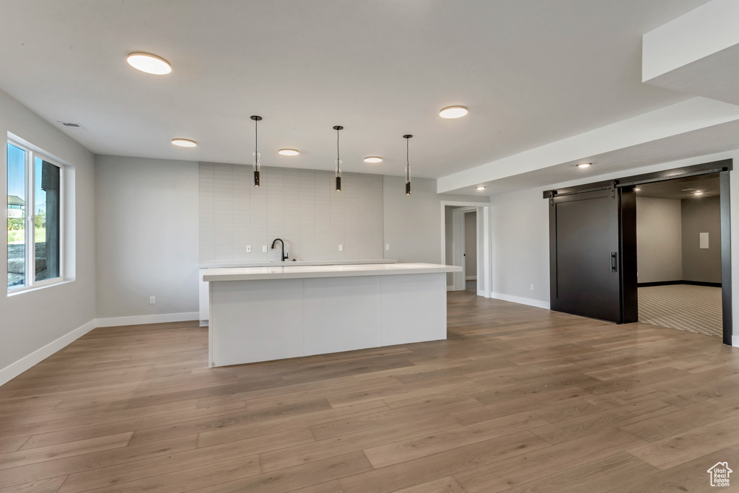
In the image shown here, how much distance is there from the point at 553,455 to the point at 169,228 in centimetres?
568

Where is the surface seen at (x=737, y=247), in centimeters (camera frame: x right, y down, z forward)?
(422, 2, 413)

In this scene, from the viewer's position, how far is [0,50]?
2.46m

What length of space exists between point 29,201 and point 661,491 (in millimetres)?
5622

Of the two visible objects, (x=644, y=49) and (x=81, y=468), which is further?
(x=644, y=49)

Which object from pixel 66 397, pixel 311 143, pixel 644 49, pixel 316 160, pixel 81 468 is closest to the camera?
pixel 81 468

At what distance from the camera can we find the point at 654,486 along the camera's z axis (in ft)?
5.64

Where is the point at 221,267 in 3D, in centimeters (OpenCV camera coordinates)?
(-227, 32, 554)

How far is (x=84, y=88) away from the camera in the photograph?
120 inches

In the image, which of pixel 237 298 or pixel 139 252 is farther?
pixel 139 252

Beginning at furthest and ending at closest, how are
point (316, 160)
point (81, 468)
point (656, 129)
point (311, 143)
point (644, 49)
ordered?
point (316, 160), point (311, 143), point (656, 129), point (644, 49), point (81, 468)

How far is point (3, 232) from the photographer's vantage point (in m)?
3.09

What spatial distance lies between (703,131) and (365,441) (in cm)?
407

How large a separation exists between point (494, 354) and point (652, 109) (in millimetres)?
2939

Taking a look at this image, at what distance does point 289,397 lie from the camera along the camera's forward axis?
277 cm

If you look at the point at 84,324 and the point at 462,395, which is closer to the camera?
the point at 462,395

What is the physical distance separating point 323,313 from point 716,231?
35.9 feet

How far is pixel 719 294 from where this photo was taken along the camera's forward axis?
8.32m

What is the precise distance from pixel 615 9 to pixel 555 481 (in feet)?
8.44

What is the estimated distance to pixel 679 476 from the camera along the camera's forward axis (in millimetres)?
1796

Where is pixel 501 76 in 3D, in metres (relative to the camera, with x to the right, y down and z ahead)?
(1.06, -1.36, 2.88)

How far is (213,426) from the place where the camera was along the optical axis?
2318mm

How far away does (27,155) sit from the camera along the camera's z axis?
12.3ft
